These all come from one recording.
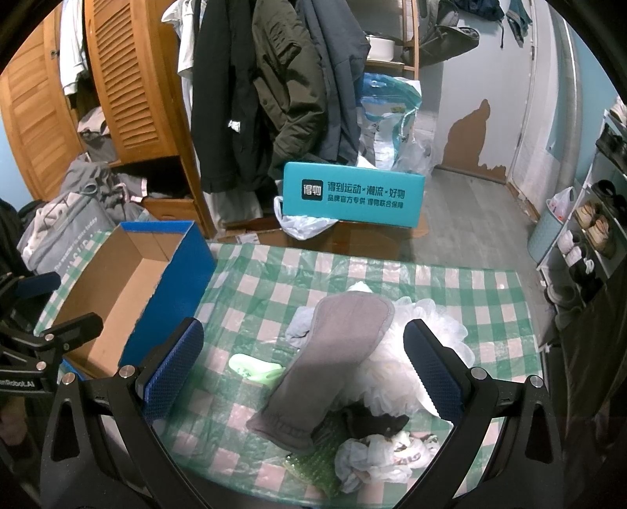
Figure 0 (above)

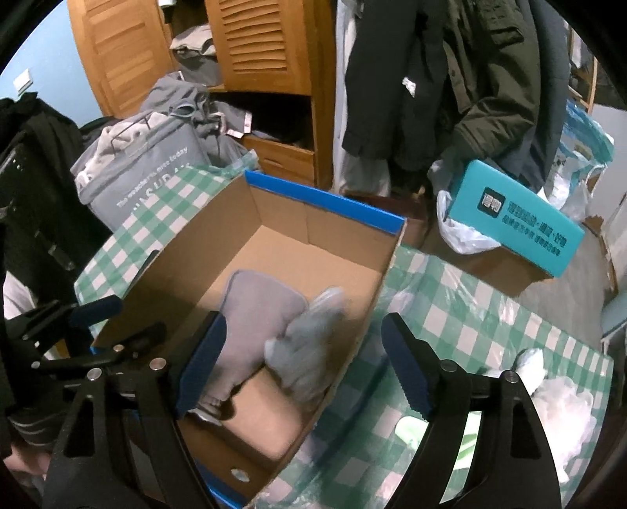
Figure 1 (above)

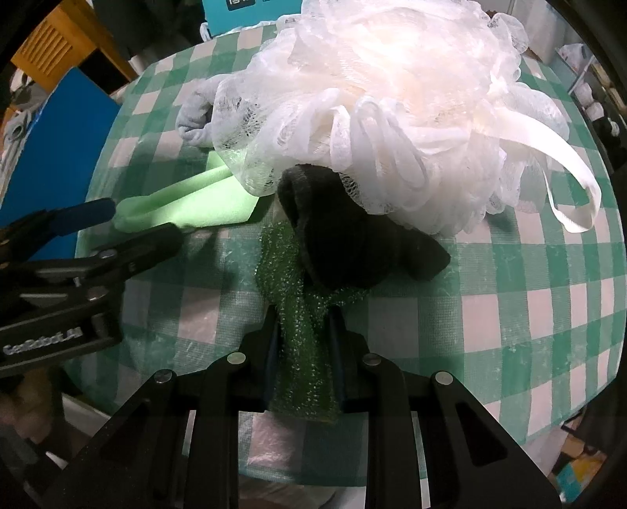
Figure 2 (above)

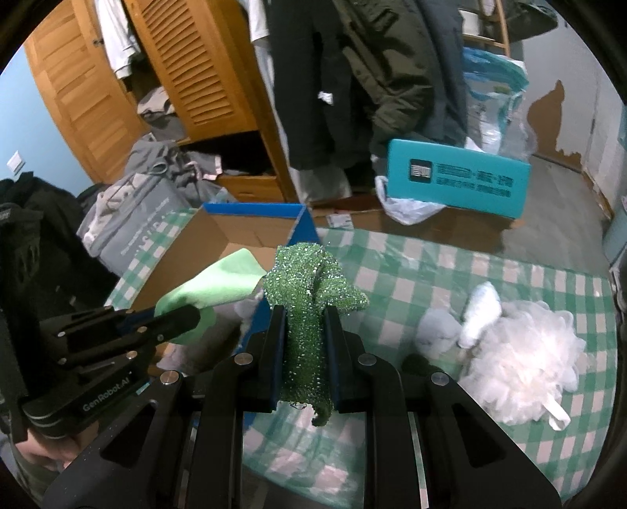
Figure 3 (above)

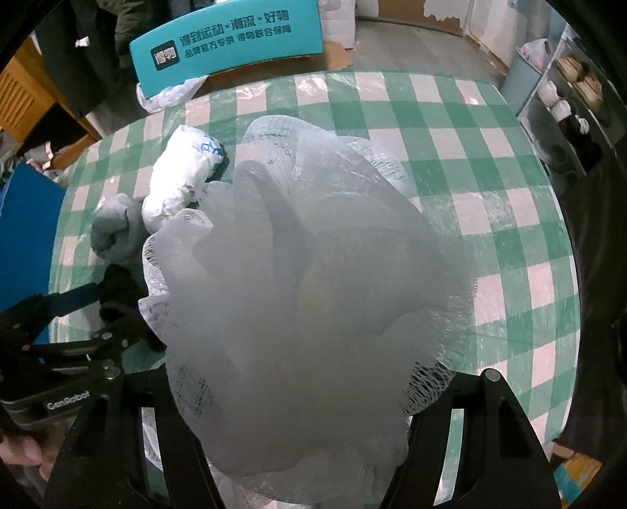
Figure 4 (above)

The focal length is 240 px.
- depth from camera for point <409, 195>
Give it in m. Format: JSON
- {"answer_m": 0.173}
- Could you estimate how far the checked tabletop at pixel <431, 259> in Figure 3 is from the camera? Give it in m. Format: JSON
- {"answer_m": 0.335}
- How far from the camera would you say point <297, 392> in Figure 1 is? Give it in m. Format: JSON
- {"answer_m": 0.217}
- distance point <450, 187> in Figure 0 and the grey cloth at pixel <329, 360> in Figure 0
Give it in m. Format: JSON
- {"answer_m": 1.463}
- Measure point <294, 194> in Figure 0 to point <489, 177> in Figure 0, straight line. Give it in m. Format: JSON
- {"answer_m": 1.622}
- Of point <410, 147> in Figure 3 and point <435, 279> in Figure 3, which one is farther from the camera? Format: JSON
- {"answer": "point <410, 147> in Figure 3"}
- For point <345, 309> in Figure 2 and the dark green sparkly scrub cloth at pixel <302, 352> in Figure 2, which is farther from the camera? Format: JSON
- {"answer": "point <345, 309> in Figure 2"}
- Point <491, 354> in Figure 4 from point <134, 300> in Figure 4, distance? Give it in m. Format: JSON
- {"answer_m": 0.281}
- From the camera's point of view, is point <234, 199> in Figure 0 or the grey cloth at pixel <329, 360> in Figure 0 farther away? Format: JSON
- {"answer": "point <234, 199> in Figure 0"}
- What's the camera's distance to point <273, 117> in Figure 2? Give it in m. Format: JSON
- {"answer_m": 0.069}
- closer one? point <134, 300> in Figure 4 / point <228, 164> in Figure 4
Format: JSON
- {"answer": "point <134, 300> in Figure 4"}
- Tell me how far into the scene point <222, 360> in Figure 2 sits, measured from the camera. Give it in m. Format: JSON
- {"answer_m": 0.073}
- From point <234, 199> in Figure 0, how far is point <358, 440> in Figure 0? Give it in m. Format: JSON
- {"answer_m": 0.850}
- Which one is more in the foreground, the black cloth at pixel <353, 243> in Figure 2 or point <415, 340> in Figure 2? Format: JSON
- {"answer": "black cloth at pixel <353, 243> in Figure 2"}
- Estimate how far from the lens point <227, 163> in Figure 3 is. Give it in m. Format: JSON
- {"answer_m": 1.063}
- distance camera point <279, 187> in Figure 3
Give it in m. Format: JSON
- {"answer_m": 0.906}
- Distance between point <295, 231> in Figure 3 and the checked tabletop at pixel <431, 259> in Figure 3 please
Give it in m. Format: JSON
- {"answer_m": 0.213}
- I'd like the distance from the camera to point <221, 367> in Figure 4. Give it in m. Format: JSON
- {"answer_m": 0.065}
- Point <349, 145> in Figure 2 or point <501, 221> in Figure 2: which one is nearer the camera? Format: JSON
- {"answer": "point <349, 145> in Figure 2"}
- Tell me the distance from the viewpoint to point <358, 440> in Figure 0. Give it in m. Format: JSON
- {"answer_m": 0.205}
